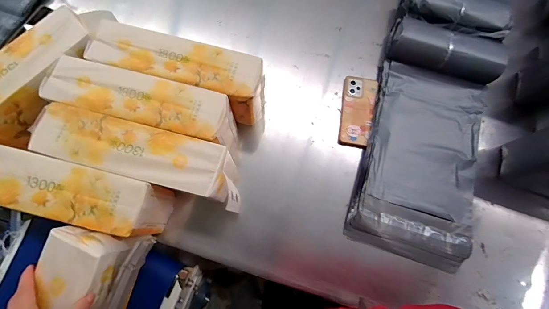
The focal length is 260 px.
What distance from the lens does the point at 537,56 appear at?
25.72 inches

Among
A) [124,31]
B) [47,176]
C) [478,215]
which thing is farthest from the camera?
[478,215]

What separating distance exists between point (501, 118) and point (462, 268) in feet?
1.370

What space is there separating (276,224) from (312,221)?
75 millimetres

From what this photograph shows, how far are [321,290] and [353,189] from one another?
205mm

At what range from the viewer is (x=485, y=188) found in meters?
0.632

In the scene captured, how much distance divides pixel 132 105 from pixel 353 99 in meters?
0.449

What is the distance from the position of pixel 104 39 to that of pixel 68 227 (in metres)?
0.328

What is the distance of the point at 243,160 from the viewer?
0.559 meters

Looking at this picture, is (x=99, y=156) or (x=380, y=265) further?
(x=380, y=265)

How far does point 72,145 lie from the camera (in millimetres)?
411

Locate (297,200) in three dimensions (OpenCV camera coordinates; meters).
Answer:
(0.048, 0.098, 0.552)

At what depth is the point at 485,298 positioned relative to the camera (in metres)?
0.506

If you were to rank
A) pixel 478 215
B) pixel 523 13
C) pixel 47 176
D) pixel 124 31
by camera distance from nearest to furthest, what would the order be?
pixel 47 176 → pixel 124 31 → pixel 478 215 → pixel 523 13

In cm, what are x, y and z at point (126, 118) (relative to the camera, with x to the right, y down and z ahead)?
(-24.6, -6.0, 42.9)

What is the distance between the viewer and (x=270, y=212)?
544 millimetres

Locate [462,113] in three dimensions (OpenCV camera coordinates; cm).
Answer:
(44.0, -9.5, 60.1)

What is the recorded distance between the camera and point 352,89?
1.950ft

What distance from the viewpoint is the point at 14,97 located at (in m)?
0.446

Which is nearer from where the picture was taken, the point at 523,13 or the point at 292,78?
the point at 292,78

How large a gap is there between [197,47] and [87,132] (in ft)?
0.778

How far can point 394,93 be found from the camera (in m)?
0.594

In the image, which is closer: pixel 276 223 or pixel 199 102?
pixel 199 102
